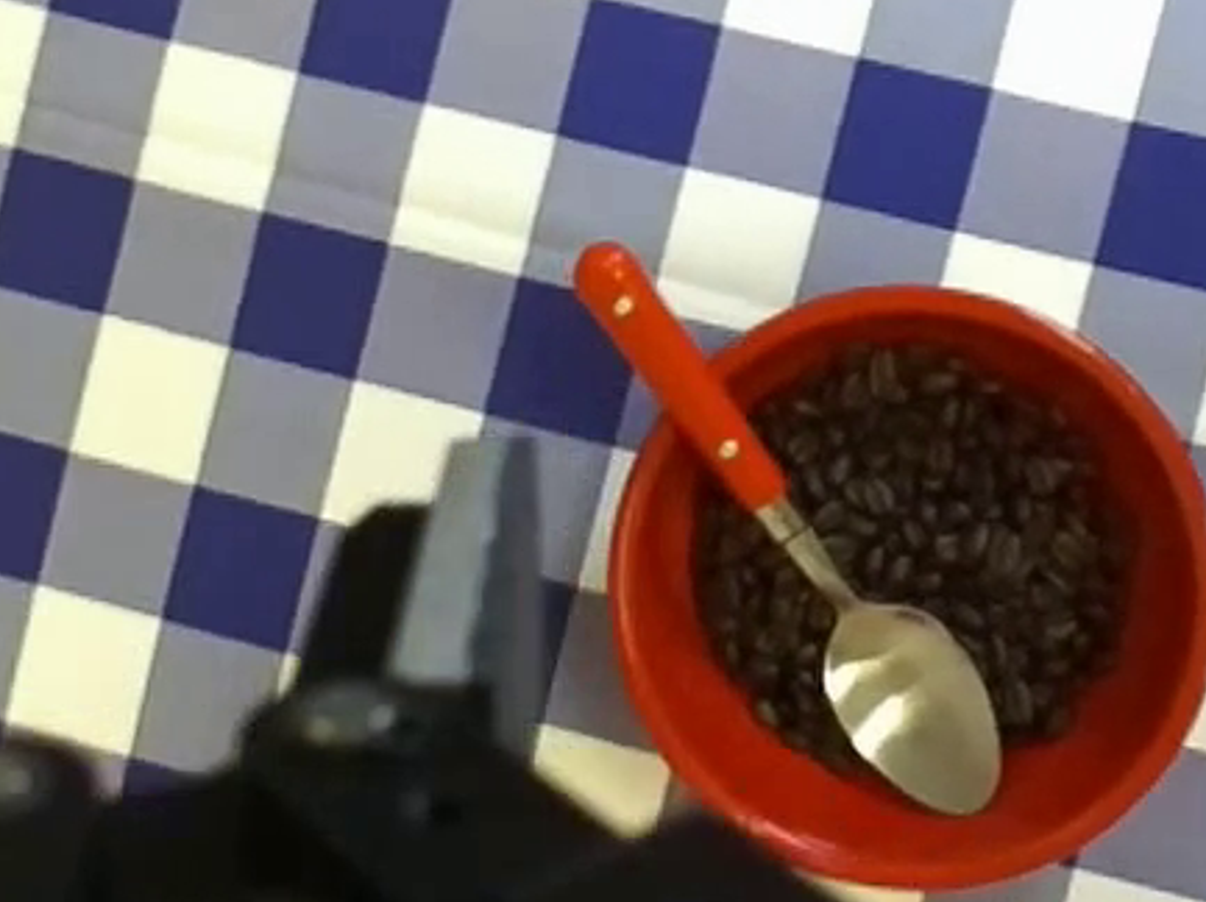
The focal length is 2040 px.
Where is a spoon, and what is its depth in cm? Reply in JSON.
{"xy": [906, 689], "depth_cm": 58.2}
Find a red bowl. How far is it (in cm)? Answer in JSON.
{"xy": [845, 828], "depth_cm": 58.0}
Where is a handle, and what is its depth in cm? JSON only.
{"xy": [622, 299], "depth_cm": 52.9}
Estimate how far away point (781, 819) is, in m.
0.573
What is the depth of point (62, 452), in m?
0.637
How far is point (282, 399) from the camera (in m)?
0.628
